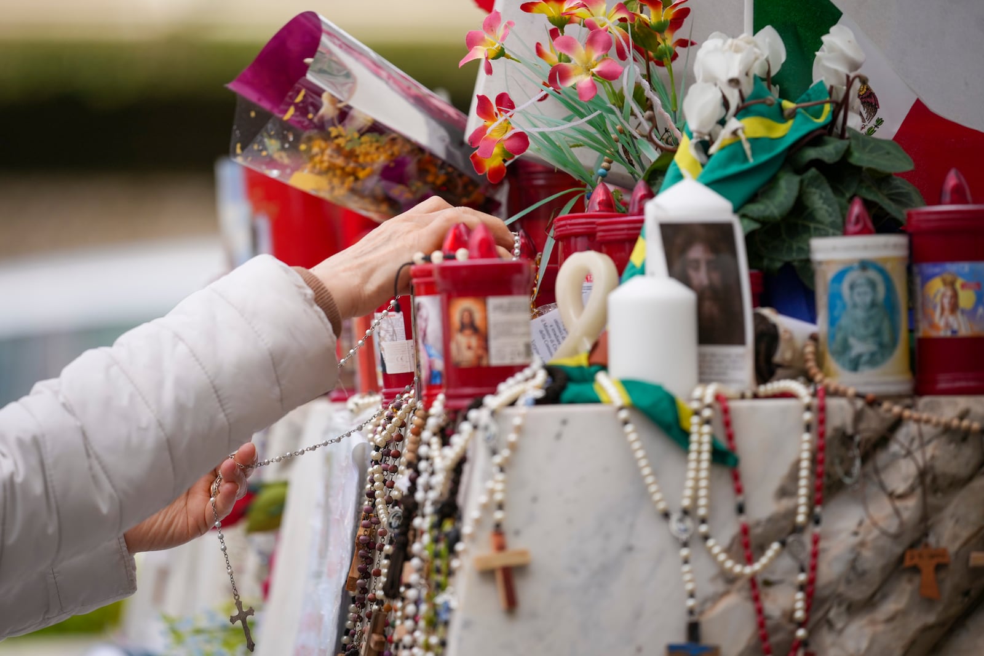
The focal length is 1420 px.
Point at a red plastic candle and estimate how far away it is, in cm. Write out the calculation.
Location: (483, 319)
Endpoints: (467, 405), (487, 228)
Size in pixels = sqrt((487 - 467)^2 + (405 - 228)^2) = 178 px
Actual size: about 14.5 cm
Depth = focal length * actual size / size in pixels = 1420 * 14.5 / 178 = 115.7 cm
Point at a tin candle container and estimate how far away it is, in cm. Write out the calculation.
Location: (863, 311)
Endpoints: (853, 236), (877, 393)
Size in pixels = sqrt((877 - 853)^2 + (393 - 236)^2) = 159 px
Actual size: about 13.0 cm
Depth = focal length * actual size / size in pixels = 1420 * 13.0 / 159 = 116.1 cm
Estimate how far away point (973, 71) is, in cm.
153.5
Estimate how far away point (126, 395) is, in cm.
124.4
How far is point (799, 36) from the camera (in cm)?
146.0
